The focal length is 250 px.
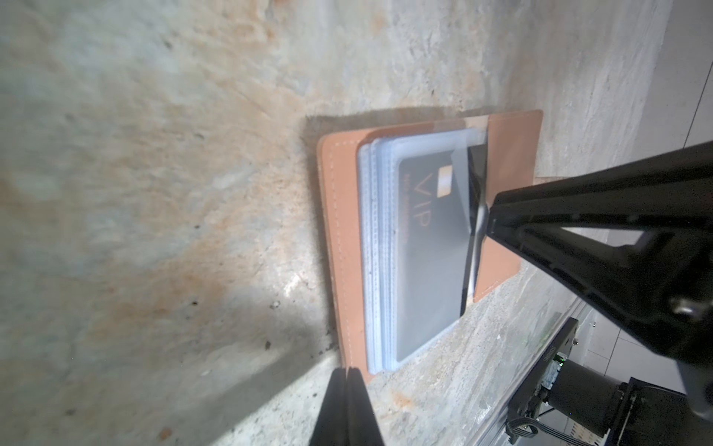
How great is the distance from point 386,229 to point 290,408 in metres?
0.075

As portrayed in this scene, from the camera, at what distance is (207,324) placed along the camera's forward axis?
0.071 meters

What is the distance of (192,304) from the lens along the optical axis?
67 mm

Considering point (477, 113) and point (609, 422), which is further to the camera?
point (609, 422)

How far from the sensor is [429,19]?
0.091m

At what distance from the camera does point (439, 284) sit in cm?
12.5

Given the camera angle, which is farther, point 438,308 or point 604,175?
point 438,308

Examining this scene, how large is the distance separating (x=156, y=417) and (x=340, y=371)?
0.180 feet

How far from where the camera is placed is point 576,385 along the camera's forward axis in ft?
1.014

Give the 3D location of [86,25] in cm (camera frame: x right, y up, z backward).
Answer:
(-4.7, 3.6, -4.5)

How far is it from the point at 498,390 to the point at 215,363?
298 mm

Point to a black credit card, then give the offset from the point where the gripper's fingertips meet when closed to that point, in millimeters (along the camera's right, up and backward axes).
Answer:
(428, 247), offset (38, 45, -16)

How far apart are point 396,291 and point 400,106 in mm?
69

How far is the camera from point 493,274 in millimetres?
168

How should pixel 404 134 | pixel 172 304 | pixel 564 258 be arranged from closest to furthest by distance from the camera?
1. pixel 172 304
2. pixel 404 134
3. pixel 564 258

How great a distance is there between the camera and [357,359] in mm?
109

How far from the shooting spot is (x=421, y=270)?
4.42 inches

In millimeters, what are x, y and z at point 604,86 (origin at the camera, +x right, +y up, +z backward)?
(241, 128, -230)
